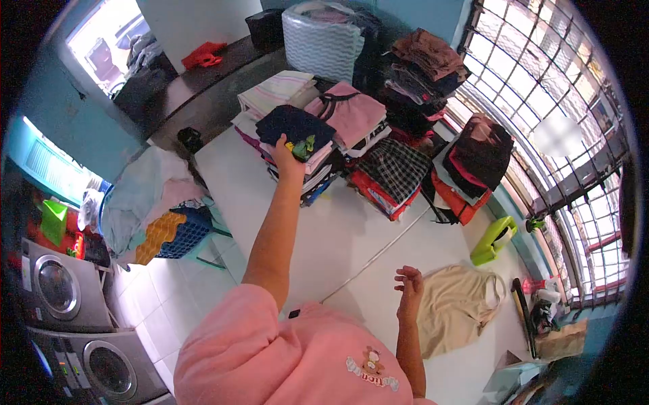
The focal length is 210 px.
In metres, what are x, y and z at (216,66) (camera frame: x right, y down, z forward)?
(-0.476, -0.643, 0.714)

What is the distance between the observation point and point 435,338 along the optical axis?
0.472 metres

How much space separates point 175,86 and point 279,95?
0.566m

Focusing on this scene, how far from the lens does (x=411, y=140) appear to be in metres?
0.658

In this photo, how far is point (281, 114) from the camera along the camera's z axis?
464 millimetres

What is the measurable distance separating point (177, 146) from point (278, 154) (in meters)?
0.586

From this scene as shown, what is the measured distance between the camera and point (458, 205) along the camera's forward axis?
19.67 inches

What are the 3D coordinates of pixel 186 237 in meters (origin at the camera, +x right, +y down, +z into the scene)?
(-0.585, 0.147, 0.774)

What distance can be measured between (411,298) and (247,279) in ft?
1.114

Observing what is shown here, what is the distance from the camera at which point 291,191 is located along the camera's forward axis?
1.351 ft

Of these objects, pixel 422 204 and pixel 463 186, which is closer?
pixel 463 186

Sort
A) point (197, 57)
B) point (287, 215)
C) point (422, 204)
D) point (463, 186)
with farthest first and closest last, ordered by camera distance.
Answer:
point (197, 57) → point (422, 204) → point (463, 186) → point (287, 215)

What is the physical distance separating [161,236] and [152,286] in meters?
1.138

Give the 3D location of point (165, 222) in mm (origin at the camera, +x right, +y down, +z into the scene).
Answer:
(-535, 65, 577)

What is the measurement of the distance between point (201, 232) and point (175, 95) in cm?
65.0

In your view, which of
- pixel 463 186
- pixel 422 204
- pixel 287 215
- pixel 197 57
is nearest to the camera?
pixel 287 215

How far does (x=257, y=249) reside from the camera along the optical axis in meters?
0.367

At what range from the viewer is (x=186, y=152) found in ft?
2.366

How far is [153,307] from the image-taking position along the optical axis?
1.137 metres

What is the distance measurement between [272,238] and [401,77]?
1.817 ft

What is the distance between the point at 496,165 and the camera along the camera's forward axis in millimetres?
357
